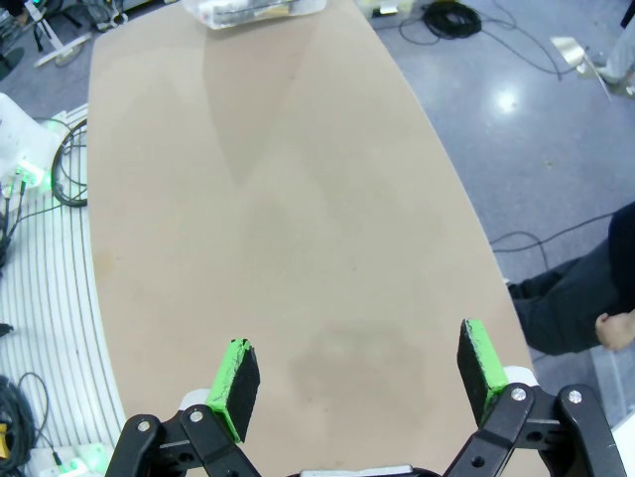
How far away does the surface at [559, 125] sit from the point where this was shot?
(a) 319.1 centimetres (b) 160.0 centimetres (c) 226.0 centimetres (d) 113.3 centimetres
(b) 160.0 centimetres
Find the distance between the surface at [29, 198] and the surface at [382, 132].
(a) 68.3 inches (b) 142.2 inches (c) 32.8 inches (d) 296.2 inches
(c) 32.8 inches
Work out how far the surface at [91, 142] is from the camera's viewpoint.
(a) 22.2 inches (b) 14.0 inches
(a) 22.2 inches
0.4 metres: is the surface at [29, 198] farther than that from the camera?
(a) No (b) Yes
(b) Yes
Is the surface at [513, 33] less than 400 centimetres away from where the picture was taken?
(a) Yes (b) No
(a) Yes
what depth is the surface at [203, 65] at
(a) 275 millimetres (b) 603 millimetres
(b) 603 millimetres
